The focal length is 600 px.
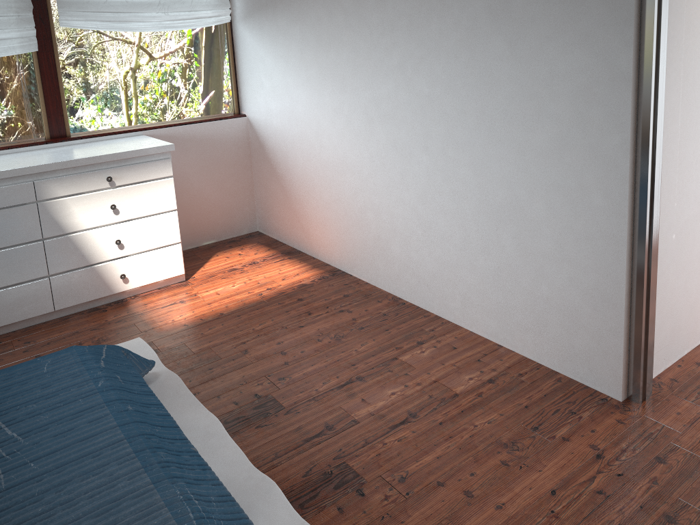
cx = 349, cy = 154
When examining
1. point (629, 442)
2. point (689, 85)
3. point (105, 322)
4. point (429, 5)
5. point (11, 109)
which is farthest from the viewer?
point (11, 109)

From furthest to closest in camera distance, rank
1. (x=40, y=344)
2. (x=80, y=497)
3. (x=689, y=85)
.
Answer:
(x=40, y=344), (x=689, y=85), (x=80, y=497)

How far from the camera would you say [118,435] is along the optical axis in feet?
5.95

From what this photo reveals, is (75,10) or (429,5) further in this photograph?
(75,10)

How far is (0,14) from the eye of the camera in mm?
3514

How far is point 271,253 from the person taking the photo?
4.16 meters

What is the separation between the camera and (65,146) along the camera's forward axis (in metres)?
3.73

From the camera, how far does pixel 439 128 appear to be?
9.45 ft

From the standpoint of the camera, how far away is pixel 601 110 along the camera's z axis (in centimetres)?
218

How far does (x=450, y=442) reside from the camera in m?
2.14

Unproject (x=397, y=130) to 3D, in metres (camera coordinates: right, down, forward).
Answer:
(0.25, -0.12, 3.13)

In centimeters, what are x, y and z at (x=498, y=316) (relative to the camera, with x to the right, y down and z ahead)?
(69, 75, 276)

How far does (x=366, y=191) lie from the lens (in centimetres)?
344

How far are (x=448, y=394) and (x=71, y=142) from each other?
9.11 feet

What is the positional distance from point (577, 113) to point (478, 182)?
0.61 m

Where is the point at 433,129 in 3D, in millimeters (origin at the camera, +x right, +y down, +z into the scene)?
(406, -121, 2914)

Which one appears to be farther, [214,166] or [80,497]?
[214,166]

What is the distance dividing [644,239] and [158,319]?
2.45 m

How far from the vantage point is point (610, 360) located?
7.63ft

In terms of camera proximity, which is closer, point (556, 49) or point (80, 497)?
point (80, 497)

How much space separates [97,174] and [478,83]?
2.15 m

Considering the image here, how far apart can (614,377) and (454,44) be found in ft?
5.01

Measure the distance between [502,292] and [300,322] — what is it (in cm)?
106
